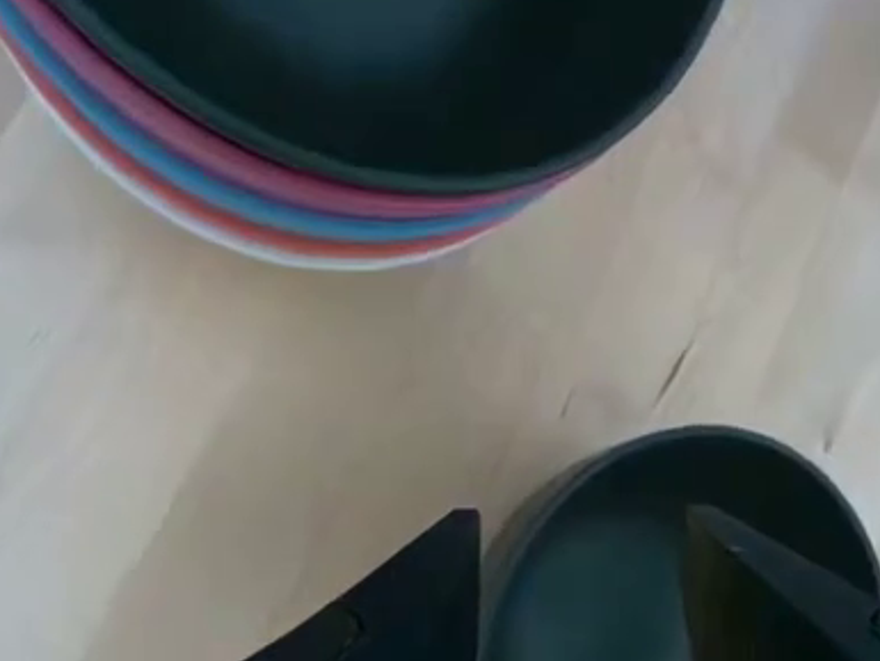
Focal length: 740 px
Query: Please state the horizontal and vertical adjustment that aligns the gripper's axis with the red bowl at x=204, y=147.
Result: left by 0.066 m; up by 0.053 m
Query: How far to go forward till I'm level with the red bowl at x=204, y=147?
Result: 0.046 m
